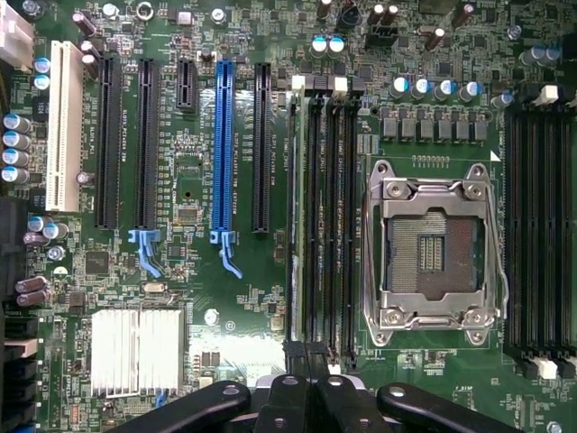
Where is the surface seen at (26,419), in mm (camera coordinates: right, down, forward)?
(-135, 103, 182)

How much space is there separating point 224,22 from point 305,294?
0.516 ft

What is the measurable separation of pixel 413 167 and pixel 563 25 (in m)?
0.13

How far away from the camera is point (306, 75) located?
18.0 cm

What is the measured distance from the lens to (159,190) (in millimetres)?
192

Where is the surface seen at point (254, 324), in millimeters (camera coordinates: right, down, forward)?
(-18, 56, 193)

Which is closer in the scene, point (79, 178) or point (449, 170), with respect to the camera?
point (79, 178)

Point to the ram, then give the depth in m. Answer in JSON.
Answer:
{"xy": [295, 207], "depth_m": 0.195}

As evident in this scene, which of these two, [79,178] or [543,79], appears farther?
[543,79]

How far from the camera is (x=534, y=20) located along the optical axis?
0.679 feet

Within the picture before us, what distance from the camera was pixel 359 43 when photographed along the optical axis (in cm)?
20.0

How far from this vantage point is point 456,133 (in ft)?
0.65

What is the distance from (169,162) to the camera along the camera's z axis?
193 millimetres

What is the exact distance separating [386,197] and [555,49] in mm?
130

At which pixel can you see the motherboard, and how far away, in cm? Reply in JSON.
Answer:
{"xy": [198, 298], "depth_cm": 19.2}

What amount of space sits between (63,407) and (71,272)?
71 millimetres

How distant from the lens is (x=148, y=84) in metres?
0.19

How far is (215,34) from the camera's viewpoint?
0.642 feet
